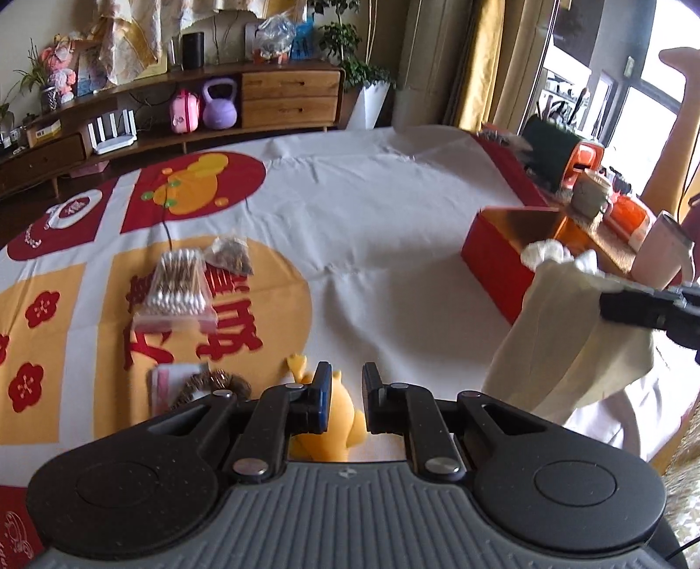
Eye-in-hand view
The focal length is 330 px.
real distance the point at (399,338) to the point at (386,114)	73.8 inches
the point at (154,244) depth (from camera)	12.8 inches
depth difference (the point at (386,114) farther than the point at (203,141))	11.5 inches
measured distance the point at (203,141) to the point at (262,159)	51.3 inches
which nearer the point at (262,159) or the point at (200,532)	the point at (200,532)
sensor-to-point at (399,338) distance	10.8 inches
